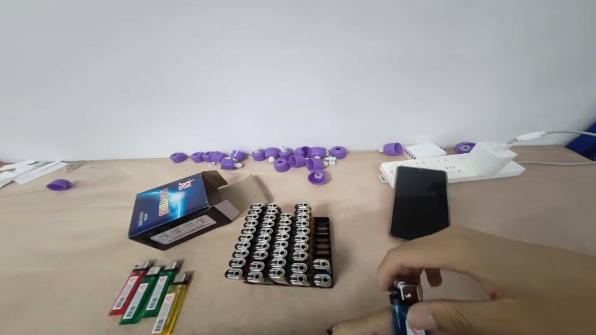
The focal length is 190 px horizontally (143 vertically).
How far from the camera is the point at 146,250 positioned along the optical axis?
367 millimetres

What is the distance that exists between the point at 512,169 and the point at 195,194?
0.567 m

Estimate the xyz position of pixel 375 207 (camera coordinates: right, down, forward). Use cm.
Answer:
(13.8, 9.2, 34.9)

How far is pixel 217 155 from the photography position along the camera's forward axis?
52.6 centimetres

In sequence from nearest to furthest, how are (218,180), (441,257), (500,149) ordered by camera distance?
1. (441,257)
2. (500,149)
3. (218,180)

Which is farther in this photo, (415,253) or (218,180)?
(218,180)

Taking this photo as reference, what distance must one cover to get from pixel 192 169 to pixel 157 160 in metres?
0.138

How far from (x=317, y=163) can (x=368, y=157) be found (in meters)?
0.136

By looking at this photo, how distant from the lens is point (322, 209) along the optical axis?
363 millimetres

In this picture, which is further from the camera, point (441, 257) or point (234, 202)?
point (234, 202)

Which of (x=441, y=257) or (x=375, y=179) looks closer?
(x=441, y=257)

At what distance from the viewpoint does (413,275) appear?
178 mm

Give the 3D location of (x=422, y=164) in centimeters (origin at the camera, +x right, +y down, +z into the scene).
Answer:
(25.0, -1.0, 38.7)

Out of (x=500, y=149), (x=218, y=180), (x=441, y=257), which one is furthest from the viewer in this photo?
(x=218, y=180)

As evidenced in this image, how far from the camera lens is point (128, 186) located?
0.543m

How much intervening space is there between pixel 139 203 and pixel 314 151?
14.54 inches

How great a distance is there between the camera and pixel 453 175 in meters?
0.355

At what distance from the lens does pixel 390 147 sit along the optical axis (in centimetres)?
43.6

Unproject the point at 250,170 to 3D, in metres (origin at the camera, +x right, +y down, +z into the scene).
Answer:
(-0.121, 0.009, 0.493)

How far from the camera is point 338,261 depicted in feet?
0.955

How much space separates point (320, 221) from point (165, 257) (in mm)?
273

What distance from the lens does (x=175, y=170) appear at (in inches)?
22.18

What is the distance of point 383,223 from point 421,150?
9.27 inches
